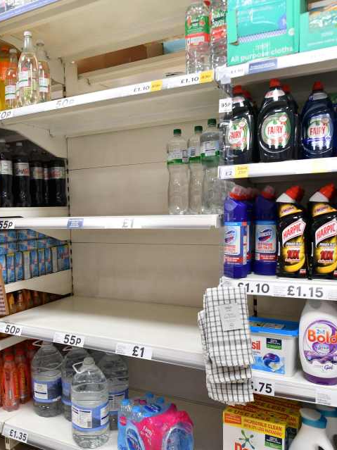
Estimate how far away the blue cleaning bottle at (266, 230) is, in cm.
145.6
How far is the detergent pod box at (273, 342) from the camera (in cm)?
140.6
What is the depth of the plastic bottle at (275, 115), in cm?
136.9
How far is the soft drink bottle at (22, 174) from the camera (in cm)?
227.7
